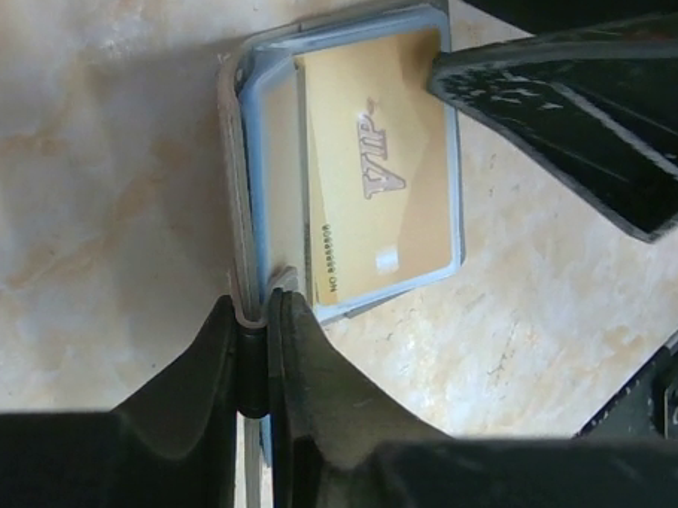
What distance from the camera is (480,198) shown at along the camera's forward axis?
280 mm

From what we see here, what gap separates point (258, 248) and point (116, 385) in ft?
0.260

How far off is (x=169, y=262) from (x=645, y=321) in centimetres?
33.6

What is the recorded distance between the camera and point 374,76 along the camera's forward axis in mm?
202

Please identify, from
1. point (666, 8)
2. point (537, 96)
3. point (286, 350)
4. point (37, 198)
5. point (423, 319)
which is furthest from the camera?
point (423, 319)

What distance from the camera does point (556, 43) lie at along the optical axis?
6.99 inches

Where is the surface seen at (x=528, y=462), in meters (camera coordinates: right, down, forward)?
(0.010, 0.011, 0.035)

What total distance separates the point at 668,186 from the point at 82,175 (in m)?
0.163

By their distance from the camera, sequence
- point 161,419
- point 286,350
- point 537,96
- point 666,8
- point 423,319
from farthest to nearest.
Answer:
point 423,319
point 666,8
point 537,96
point 286,350
point 161,419

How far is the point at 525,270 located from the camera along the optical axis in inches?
12.53

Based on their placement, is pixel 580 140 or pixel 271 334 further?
pixel 580 140

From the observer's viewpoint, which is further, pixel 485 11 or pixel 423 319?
pixel 423 319

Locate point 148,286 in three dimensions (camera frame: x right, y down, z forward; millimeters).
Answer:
(-57, 10, 186)

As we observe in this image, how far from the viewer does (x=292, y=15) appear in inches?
7.64

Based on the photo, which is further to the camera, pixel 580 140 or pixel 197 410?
pixel 580 140

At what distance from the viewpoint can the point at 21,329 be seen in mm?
164

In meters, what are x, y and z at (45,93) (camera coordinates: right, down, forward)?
(-0.074, -0.040, 0.152)

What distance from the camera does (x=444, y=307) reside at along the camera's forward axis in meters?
0.284

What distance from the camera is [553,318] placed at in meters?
0.347

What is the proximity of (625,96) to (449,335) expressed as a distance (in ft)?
0.453

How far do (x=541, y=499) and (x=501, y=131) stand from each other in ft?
0.592

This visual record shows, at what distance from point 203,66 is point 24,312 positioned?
0.276 feet

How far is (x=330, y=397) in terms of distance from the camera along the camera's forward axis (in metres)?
0.092
